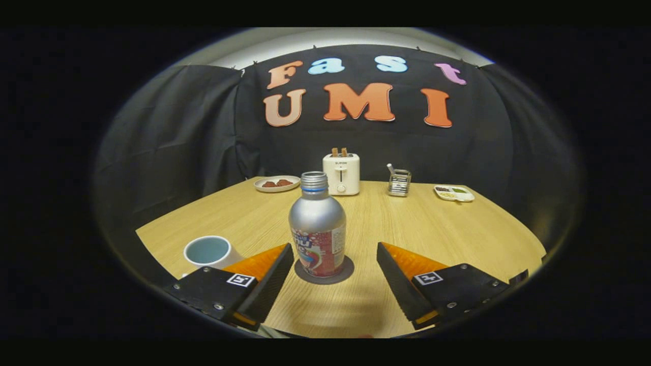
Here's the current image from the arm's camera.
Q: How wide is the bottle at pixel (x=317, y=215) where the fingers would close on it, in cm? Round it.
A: 6 centimetres
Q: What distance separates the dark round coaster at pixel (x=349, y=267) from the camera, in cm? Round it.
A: 24 centimetres
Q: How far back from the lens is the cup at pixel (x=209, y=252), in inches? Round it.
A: 7 inches
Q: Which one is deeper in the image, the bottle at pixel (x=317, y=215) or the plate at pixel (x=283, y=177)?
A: the plate
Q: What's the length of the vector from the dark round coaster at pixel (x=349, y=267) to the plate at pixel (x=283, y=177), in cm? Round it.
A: 69 centimetres
